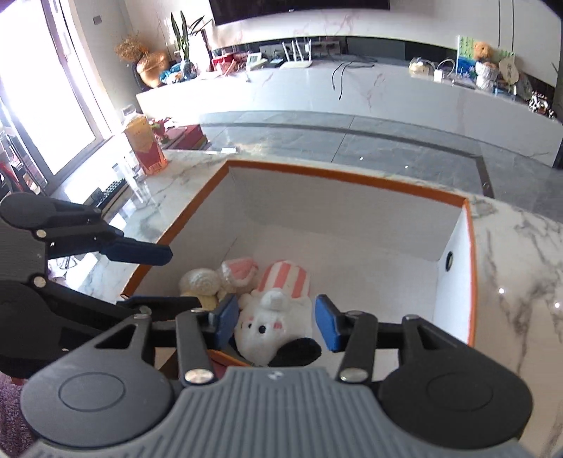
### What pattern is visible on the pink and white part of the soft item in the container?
Stripes

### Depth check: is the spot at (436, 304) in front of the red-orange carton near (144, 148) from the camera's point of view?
Yes.

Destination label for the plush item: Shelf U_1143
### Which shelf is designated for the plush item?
Shelf U_1143

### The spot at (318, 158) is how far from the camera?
123.4cm.

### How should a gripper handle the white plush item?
Grasp its soft body gently and lift it clear of the container walls.

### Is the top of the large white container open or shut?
Open

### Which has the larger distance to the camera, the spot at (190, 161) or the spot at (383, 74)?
The spot at (383, 74).

